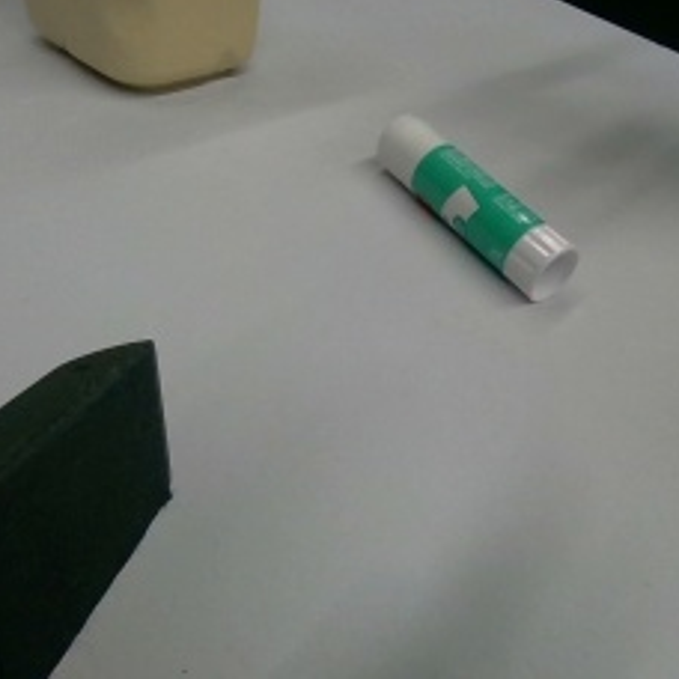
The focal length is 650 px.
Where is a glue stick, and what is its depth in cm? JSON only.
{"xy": [504, 230], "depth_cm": 23.7}
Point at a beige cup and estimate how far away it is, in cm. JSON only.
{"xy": [153, 22], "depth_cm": 26.1}
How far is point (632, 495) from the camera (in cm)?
18.9
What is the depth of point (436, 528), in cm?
16.5
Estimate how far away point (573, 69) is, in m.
0.446
